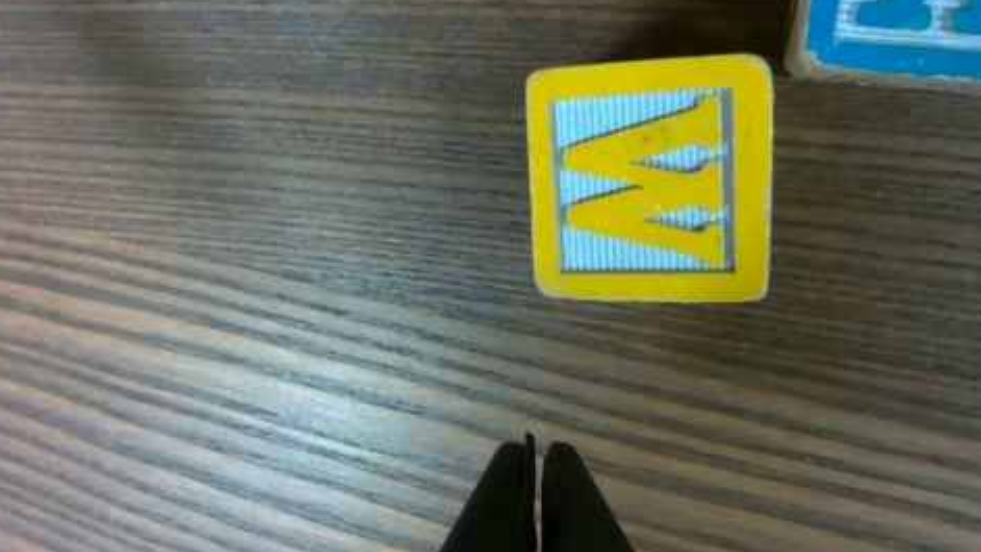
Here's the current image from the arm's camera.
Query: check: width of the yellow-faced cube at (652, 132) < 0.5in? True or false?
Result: false
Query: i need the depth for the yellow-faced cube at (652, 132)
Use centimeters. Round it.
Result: 8cm
